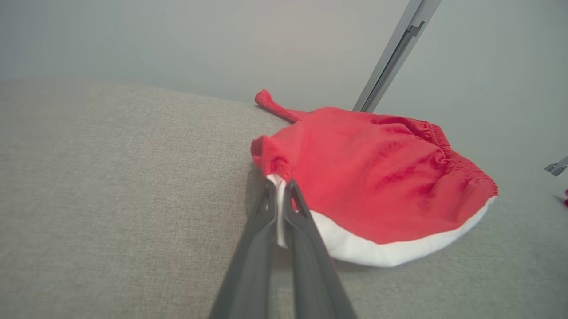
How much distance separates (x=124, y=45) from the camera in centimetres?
45.9

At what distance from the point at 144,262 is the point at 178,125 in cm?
15.1

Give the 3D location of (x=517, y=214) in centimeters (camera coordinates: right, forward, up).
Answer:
(30.1, 26.7, -5.8)

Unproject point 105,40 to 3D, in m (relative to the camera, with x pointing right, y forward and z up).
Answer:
(-0.381, 0.447, 0.276)

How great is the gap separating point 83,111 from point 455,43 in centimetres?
76.2

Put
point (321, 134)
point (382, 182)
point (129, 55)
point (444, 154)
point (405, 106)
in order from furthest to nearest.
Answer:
1. point (405, 106)
2. point (129, 55)
3. point (444, 154)
4. point (321, 134)
5. point (382, 182)

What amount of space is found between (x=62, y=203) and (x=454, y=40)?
781 millimetres

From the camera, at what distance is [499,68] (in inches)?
22.69

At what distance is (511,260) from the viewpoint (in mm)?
206

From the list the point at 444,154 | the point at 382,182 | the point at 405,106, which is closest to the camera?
the point at 382,182

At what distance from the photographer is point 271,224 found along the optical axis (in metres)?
0.079

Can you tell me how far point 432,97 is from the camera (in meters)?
0.630

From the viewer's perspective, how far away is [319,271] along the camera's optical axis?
0.062 m

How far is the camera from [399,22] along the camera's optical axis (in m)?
0.493

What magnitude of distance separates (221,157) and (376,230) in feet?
0.498

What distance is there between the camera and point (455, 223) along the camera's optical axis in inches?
7.42

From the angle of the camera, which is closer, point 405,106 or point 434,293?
point 434,293

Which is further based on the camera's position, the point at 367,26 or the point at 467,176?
the point at 367,26

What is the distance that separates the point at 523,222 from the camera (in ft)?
0.851

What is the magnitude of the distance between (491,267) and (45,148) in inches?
16.13

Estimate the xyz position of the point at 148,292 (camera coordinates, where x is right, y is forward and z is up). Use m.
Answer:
(-0.079, 0.124, -0.072)

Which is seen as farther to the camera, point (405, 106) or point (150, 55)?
point (405, 106)

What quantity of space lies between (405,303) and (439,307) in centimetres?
2.9
